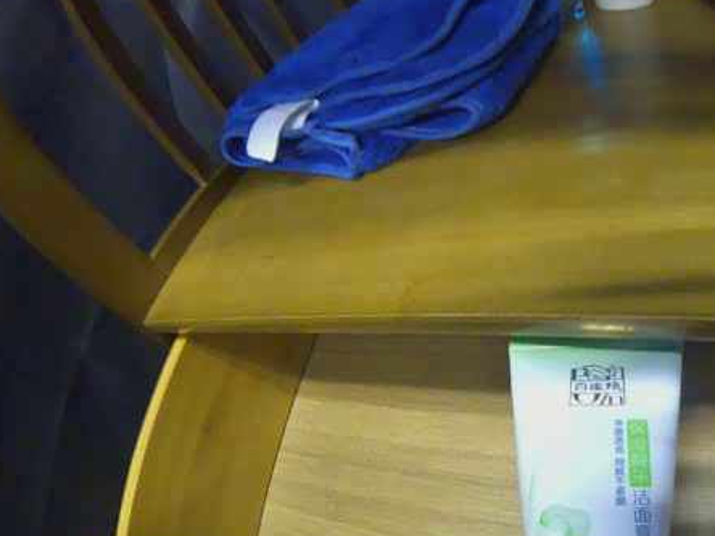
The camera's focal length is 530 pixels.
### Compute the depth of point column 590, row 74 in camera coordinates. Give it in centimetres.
25.0 centimetres

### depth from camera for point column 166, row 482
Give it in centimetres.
27.9 centimetres

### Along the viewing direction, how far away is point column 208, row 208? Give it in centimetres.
34.2 centimetres

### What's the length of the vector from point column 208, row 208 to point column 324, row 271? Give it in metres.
0.153 metres

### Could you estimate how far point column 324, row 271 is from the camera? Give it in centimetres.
22.7 centimetres

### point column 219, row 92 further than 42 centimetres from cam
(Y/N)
N

